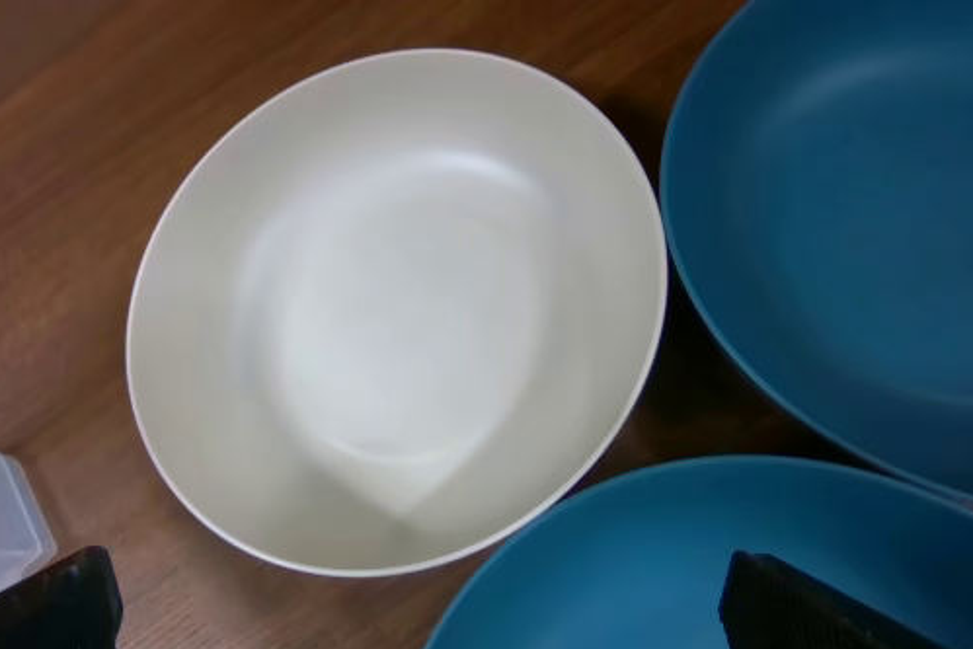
Input: How far in the gripper's pointing direction does the white bowl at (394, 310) lie beyond the fingertips?
A: 184mm
B: 98mm
Output: A: 184mm
Input: Estimate the left/right move needed to align the gripper with the white bowl. I need it in mm.
Output: 19mm to the left.
